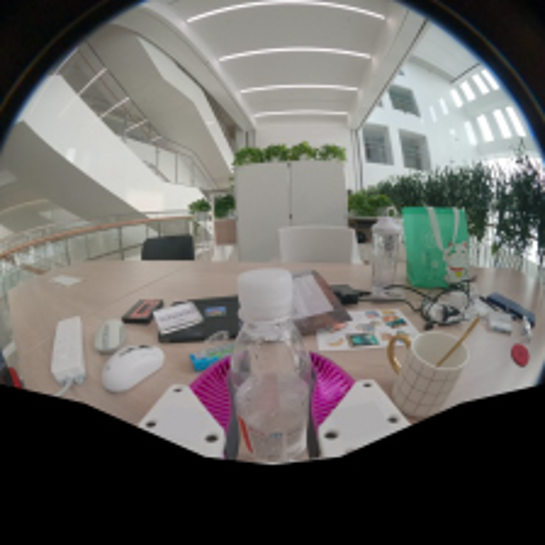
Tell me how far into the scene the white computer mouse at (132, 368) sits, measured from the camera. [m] Around 0.22 m.
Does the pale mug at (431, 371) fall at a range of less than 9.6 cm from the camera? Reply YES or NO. NO
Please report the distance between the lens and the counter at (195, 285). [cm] It's about 62 cm away.
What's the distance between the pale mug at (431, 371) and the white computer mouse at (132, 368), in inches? That's roughly 14 in.
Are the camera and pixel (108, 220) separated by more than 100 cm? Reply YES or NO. YES
